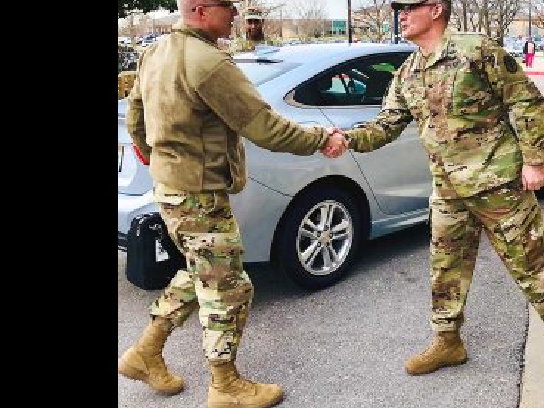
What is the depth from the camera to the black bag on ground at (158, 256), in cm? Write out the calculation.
Edge pixels: (154, 211), (154, 290)
Actual size across the line of sight ≈ 36.9 cm
Apparent size = 290 - 211 = 79 px
Focal length ≈ 710 px
Distance from the camera = focal length × actual size / apparent size = 710 × 36.9 / 79 = 331.6 cm
